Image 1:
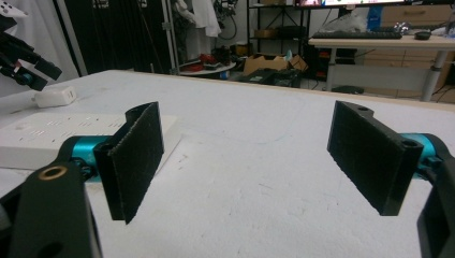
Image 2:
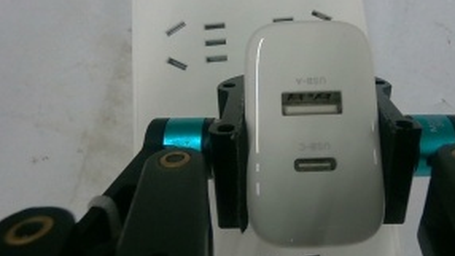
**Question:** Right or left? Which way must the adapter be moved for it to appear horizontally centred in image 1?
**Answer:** right

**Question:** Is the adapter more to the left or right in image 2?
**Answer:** right

